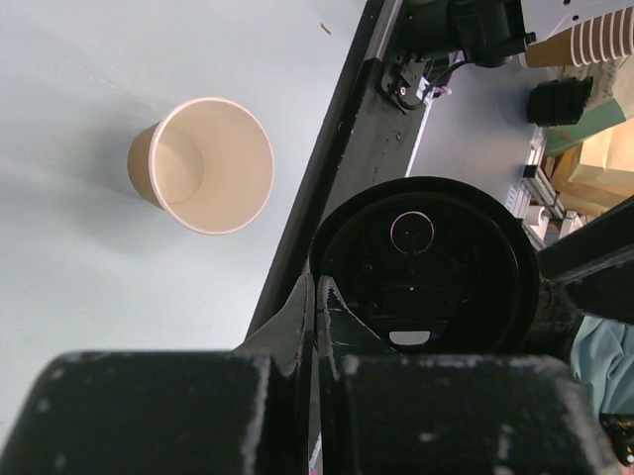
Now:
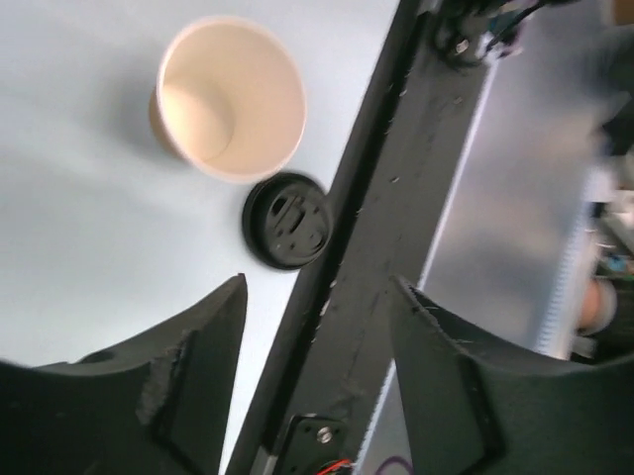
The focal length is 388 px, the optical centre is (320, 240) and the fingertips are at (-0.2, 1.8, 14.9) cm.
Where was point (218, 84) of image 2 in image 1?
[192, 136]
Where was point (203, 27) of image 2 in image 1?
[191, 104]
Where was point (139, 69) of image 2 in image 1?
[119, 124]
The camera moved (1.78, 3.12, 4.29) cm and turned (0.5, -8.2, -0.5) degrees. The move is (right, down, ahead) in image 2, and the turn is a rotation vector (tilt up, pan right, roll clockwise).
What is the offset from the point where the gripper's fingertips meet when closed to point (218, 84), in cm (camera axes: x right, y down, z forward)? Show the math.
Same point in image 1: (192, 136)
Lens distortion: small
Without the rotation = (192, 136) rotated by (-0.5, 8.2, 0.5) degrees = (252, 142)
Parallax in y = 142 - 84 = 58 px
Pixels from centre = 142 - 240 = -98 px
Depth = (focal length * move down - pixels from centre * move ahead) / parallax = (388 * 3.12 - (-98) * 4.29) / 58 = (1210.56 - (-420.42)) / 58 = 1630.98 / 58 = 28.1 cm
Right of the camera = (x - centre x) * depth / focal length = (218 - 320) * 28.1 / 388 = -7.4 cm
Down from the camera = (y - centre y) * depth / focal length = (84 - 240) * 28.1 / 388 = -11.3 cm
From the fingertips = (right, down, depth) - fingertips = (-7.4, -11.3, 28.1) - (-0.2, 1.8, 14.9) = (-7.2, -13.1, 13.2) cm
Between the fingers? no
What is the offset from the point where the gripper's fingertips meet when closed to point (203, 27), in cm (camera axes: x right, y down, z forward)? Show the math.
Same point in image 1: (191, 104)
Lens distortion: small
Without the rotation = (191, 104) rotated by (-0.5, 8.2, 0.5) degrees = (252, 112)
Parallax in y = 112 - 27 = 85 px
Pixels from centre = 112 - 240 = -128 px
Depth = (focal length * move down - pixels from centre * move ahead) / parallax = (388 * 3.12 - (-128) * 4.29) / 85 = (1210.56 - (-549.12)) / 85 = 1759.68 / 85 = 20.7 cm
Right of the camera = (x - centre x) * depth / focal length = (203 - 320) * 20.7 / 388 = -6.2 cm
Down from the camera = (y - centre y) * depth / focal length = (27 - 240) * 20.7 / 388 = -11.4 cm
From the fingertips = (right, down, depth) - fingertips = (-6.2, -11.4, 20.7) - (-0.2, 1.8, 14.9) = (-6.0, -13.2, 5.8) cm
Between the fingers? no
